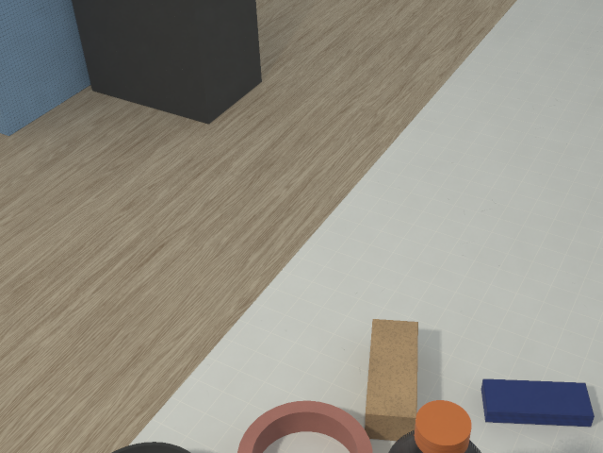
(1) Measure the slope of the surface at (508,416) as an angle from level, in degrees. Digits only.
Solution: 88
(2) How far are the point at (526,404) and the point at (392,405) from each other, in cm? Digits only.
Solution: 11
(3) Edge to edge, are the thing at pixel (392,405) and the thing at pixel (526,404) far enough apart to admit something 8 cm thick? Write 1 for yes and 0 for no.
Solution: 0
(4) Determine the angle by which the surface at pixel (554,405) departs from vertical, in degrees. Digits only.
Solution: 90
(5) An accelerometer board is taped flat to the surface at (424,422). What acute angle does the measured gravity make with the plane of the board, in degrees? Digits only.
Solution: 90
